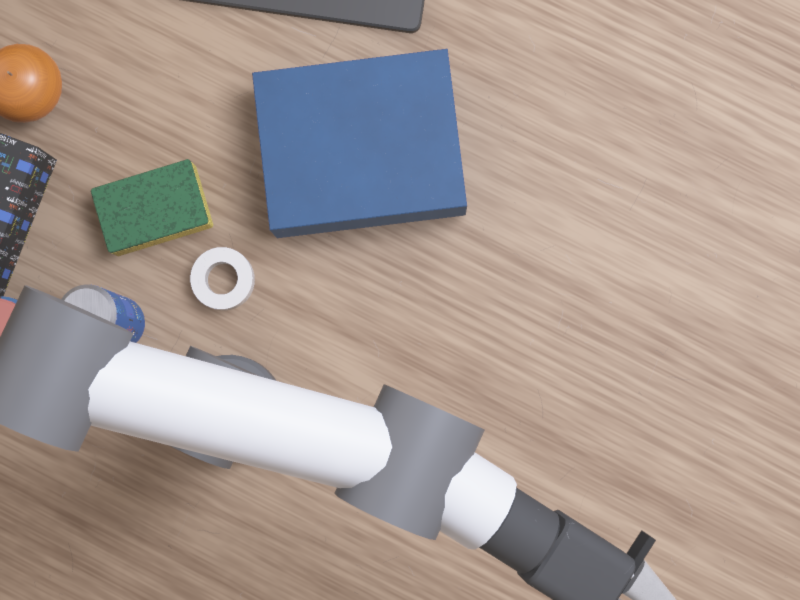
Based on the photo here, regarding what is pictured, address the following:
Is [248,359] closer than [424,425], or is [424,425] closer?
[424,425]

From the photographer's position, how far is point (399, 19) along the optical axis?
1.396 metres

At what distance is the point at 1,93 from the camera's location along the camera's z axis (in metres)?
1.344

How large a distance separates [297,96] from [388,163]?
0.107 metres

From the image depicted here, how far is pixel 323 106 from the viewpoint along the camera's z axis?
1.337 metres

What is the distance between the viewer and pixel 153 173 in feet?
4.478

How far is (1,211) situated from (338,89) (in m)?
0.334

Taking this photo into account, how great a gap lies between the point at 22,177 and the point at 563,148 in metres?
0.516

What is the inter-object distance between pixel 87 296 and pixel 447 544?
1.355 ft

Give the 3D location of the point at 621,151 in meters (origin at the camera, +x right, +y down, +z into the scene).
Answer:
(0.216, -0.145, 1.393)

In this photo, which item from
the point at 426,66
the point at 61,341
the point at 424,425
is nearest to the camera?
the point at 61,341

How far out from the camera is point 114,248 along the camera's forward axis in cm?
136.0

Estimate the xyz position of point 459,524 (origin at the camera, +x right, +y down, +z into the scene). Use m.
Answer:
(0.040, 0.153, 0.972)

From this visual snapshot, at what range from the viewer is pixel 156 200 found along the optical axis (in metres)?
1.363

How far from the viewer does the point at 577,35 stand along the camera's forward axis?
55.22 inches

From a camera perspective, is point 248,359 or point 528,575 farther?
point 248,359

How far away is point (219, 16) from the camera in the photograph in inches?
55.59
